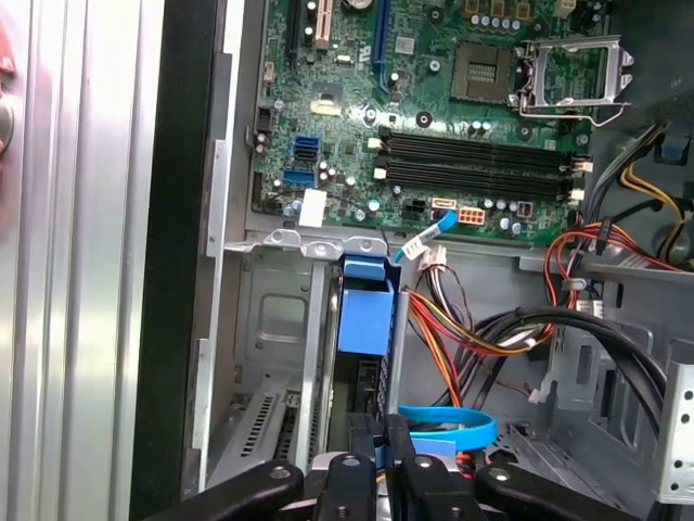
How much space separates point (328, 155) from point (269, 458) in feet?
0.661

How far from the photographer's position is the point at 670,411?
0.588ft

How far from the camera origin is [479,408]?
32.4 cm

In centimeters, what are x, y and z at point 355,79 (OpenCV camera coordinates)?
(0.6, -13.4, 30.6)

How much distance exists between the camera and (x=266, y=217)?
31.6 cm

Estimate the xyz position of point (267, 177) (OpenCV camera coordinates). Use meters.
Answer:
(-0.057, -0.064, 0.309)

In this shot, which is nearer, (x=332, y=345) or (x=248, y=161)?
(x=332, y=345)

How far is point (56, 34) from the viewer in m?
0.316

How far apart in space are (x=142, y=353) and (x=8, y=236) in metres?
0.254

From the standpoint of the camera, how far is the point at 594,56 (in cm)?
30.9

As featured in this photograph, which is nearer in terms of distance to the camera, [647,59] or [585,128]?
[647,59]

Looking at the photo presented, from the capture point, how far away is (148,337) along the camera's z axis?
0.159 m

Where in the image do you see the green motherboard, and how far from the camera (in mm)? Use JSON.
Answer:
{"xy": [434, 121], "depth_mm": 310}

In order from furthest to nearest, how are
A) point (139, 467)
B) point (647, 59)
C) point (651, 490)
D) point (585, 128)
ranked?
point (585, 128)
point (647, 59)
point (651, 490)
point (139, 467)

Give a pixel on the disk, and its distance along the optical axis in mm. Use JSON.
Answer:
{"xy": [364, 315], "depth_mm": 177}

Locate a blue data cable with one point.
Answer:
(475, 436)

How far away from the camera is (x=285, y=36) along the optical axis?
30.2cm

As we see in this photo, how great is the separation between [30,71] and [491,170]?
1.148 ft

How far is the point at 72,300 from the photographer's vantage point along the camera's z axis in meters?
0.331

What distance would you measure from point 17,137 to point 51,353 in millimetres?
167
